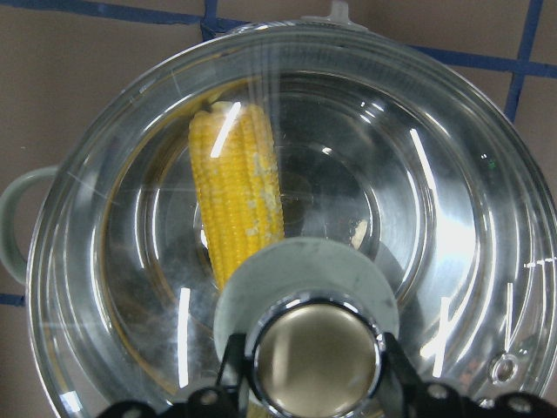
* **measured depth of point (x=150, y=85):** 18.3 cm
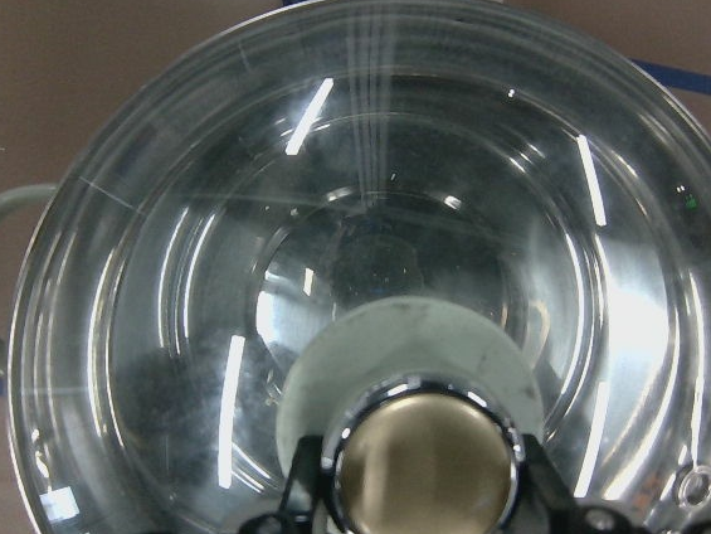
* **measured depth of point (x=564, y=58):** 17.9 cm
